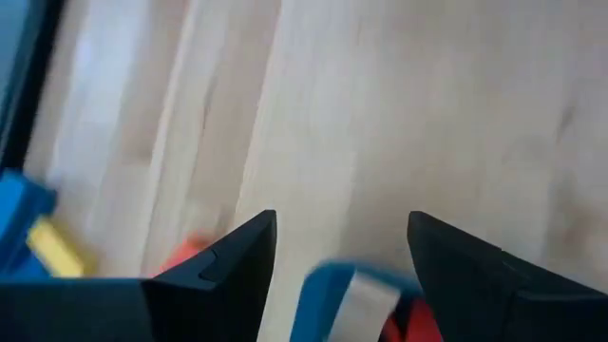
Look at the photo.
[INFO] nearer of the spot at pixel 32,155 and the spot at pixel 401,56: The spot at pixel 401,56.
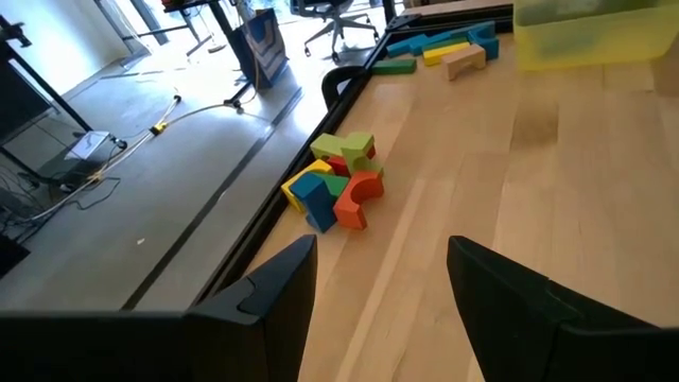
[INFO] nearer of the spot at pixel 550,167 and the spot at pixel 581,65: The spot at pixel 550,167.
